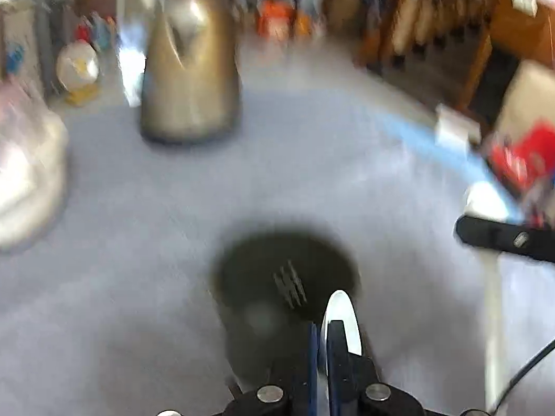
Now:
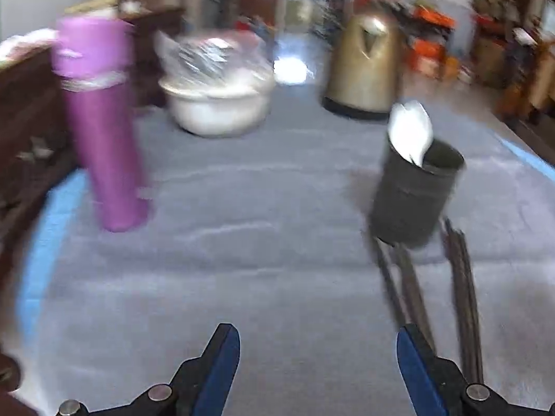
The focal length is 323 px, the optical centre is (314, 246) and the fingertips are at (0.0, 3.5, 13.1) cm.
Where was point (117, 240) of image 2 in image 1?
out of view
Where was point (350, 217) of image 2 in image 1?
[194, 358]
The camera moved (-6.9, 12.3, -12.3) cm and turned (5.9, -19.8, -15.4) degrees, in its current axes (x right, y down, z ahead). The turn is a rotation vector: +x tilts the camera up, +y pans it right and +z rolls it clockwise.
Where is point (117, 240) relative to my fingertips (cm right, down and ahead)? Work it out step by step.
In image 1: out of view, so can't triangulate
Depth by eye ≈ 29.2 cm
Right of the camera ≈ -20.6 cm
Down from the camera ≈ -0.7 cm
Offset = (right, down, depth) − fingertips = (-20.6, -0.7, 29.2) − (0.0, 3.5, 13.1) = (-20.6, -4.2, 16.1) cm
Between the fingers? no
